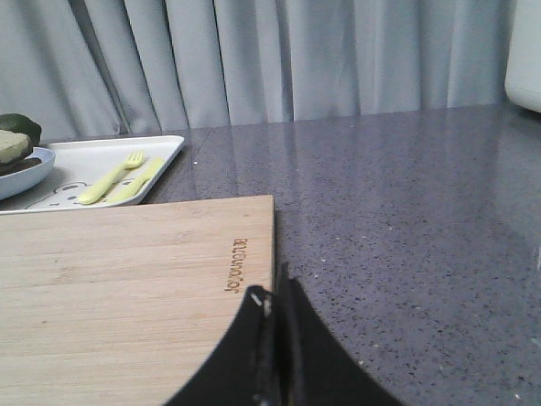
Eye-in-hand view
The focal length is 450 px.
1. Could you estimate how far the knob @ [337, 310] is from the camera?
I can't answer that: there isn't a knob in the photo.
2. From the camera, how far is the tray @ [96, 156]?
about 634 millimeters
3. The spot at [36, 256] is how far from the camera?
about 337 millimeters
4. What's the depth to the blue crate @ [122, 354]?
I can't spot any blue crate.
